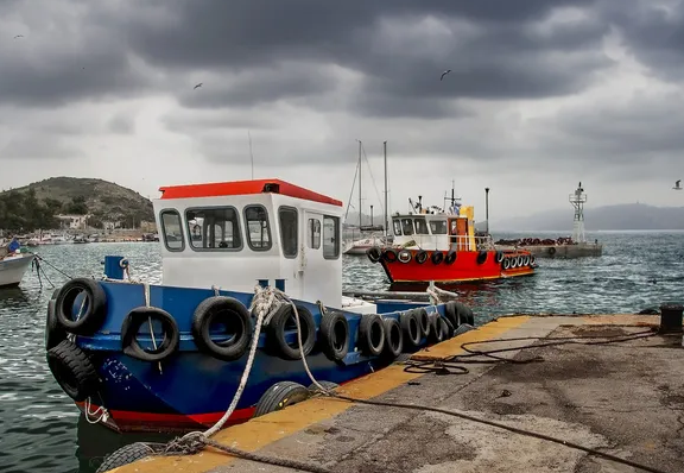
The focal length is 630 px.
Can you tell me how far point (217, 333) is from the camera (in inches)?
272

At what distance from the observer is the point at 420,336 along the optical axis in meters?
10.8

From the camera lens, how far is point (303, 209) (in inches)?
348

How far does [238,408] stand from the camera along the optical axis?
7.42m

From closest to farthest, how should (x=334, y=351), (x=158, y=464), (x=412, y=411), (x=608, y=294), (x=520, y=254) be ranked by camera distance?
(x=158, y=464) → (x=412, y=411) → (x=334, y=351) → (x=608, y=294) → (x=520, y=254)

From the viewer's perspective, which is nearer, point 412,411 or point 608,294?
point 412,411

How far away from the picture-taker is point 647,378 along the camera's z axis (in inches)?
286

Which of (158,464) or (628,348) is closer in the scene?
(158,464)

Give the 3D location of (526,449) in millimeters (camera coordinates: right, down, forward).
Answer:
(1397, 1613, 4798)

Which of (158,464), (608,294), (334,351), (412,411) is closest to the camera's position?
(158,464)

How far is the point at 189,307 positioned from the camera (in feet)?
22.6

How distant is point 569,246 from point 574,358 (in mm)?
64026

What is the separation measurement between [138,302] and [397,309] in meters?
6.85

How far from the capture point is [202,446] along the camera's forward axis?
485cm

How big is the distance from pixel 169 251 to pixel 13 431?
10.8 ft

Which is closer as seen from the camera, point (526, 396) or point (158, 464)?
point (158, 464)

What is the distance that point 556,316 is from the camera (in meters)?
13.6

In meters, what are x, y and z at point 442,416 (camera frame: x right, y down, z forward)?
(0.90, 1.62, 5.70)

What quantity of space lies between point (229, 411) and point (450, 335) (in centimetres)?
762

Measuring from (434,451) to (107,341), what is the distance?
12.4 ft

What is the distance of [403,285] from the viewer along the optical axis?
34001 mm

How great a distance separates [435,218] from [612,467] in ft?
98.0

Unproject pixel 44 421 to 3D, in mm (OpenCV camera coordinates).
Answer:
(-4443, 2759, 9404)
